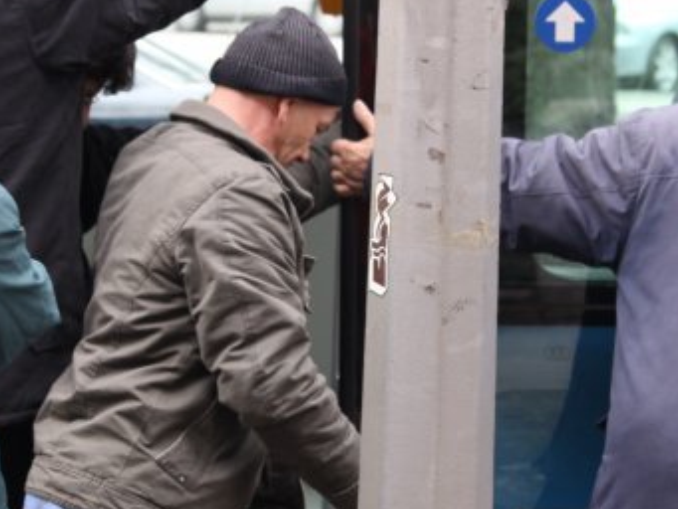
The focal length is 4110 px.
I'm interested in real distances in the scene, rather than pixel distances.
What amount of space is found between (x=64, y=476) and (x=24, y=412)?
0.56 m

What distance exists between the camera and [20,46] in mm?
6446

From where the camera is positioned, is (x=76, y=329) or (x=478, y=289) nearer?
(x=478, y=289)

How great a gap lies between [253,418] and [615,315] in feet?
4.55

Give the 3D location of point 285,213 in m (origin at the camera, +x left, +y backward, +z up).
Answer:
(0.08, -6.19, 0.06)

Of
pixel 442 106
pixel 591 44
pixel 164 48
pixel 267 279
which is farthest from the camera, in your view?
pixel 164 48

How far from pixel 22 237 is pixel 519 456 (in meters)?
2.23

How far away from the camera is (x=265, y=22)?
6406mm

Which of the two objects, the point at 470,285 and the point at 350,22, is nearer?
the point at 470,285

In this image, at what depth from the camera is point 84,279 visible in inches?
266

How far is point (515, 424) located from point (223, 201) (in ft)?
4.49

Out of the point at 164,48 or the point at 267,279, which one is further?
the point at 164,48

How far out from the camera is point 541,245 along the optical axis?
6.31 metres

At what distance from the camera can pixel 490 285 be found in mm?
4591

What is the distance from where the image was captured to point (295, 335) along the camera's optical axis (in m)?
5.95

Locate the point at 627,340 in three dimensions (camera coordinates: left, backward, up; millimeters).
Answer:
(-436, -6211, -131)

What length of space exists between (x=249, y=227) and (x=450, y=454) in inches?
59.5

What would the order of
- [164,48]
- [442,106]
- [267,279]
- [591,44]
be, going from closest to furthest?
[442,106] < [267,279] < [591,44] < [164,48]

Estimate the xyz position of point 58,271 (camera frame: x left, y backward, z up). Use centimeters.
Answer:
(45, -659, -3)

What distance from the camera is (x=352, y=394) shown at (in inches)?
288

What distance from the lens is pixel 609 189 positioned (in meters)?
6.17

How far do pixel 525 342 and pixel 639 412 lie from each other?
3.91ft

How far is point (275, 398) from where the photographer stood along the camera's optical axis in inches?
231
